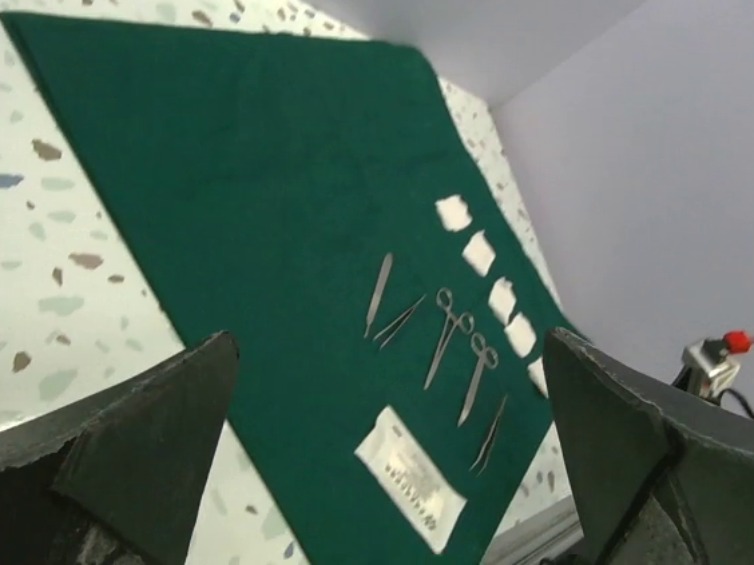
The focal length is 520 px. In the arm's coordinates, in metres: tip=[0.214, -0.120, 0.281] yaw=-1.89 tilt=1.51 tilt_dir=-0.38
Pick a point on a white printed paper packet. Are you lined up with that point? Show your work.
White printed paper packet: pixel (391, 452)
Going straight down, the gripper lands at: (78, 490)
Offset right in the picture ≈ 0.245 m
Offset up in the picture ≈ 0.069 m
Picture right, in the arm's axes = (cos(yaw), sin(yaw)) = (cos(-1.89), sin(-1.89)) = (-0.314, -0.949)
Picture up, in the arm's axes = (-sin(yaw), cos(yaw)) = (0.949, -0.314)
Move = offset right × picture right + offset up × picture up = 0.245 × (-0.314, -0.949) + 0.069 × (0.949, -0.314) = (-0.011, -0.254) m
New position = tip + move = (0.214, -0.120) + (-0.011, -0.254) = (0.203, -0.374) m
Length of the move = √((-0.011)² + (-0.254)²) = 0.254 m
Lined up (within 0.02 m)? 0.254 ≥ 0.02, so no
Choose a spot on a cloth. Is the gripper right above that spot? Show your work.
Cloth: pixel (260, 164)
Going straight down, the gripper lands at: (78, 490)
Offset right in the picture ≈ 0.058 m
Offset up in the picture ≈ 0.310 m
Picture right, in the arm's axes = (cos(yaw), sin(yaw)) = (cos(-1.89), sin(-1.89)) = (-0.314, -0.949)
Picture up, in the arm's axes = (-sin(yaw), cos(yaw)) = (0.949, -0.314)
Move = offset right × picture right + offset up × picture up = 0.058 × (-0.314, -0.949) + 0.310 × (0.949, -0.314) = (0.276, -0.152) m
New position = tip + move = (0.214, -0.120) + (0.276, -0.152) = (0.490, -0.272) m
Length of the move = √(0.276² + (-0.152)²) = 0.315 m
Lined up (within 0.02 m)? 0.315 ≥ 0.02, so no
